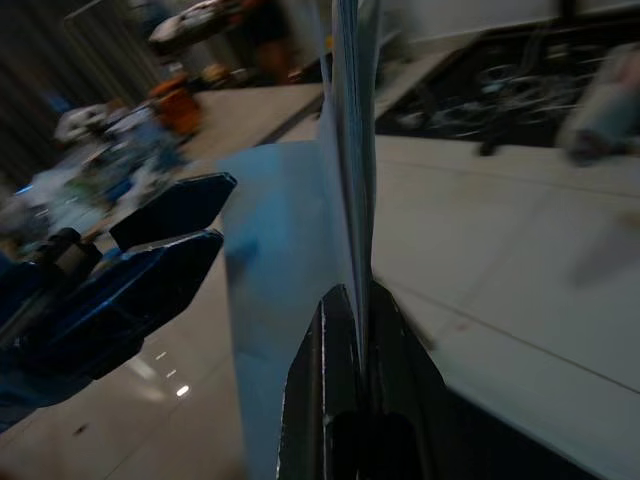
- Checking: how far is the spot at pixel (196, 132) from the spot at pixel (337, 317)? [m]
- 0.841 m
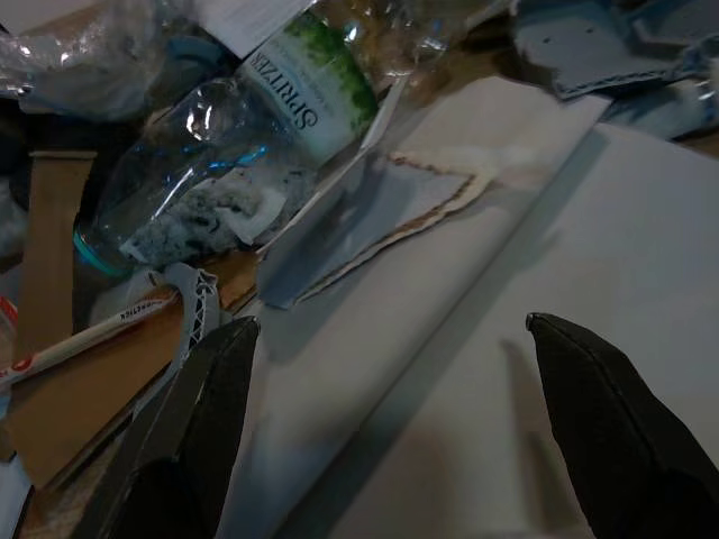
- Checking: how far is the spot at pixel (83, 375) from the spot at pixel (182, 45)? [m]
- 0.152 m
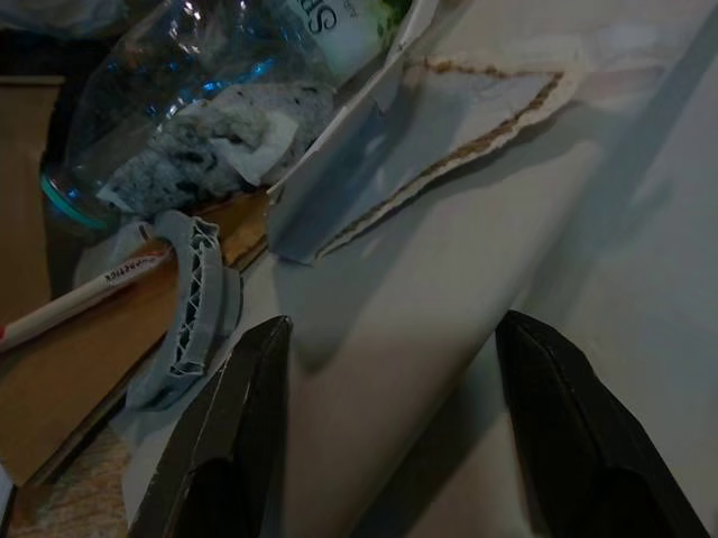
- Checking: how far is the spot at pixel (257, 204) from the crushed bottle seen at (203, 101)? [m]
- 0.037 m
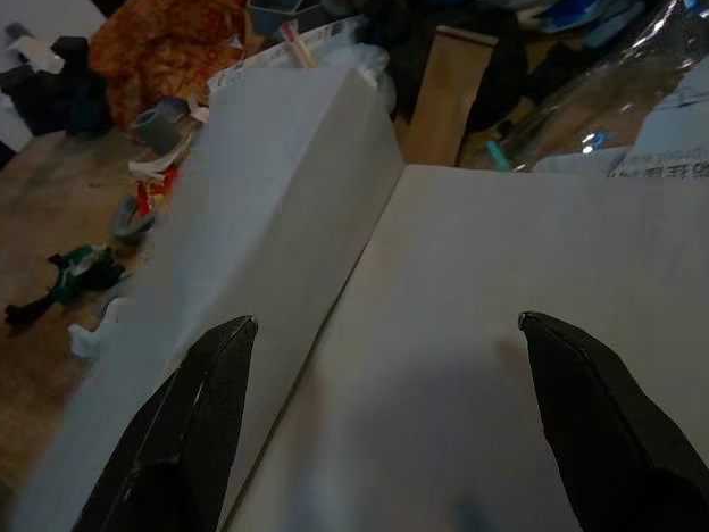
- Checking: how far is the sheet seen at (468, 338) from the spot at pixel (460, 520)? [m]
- 0.052 m
